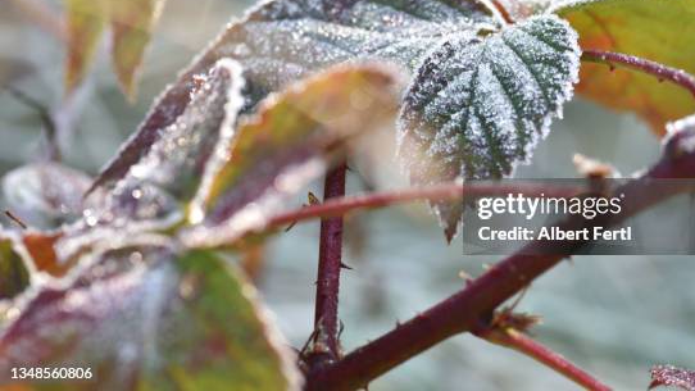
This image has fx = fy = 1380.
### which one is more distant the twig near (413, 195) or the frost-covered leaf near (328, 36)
the frost-covered leaf

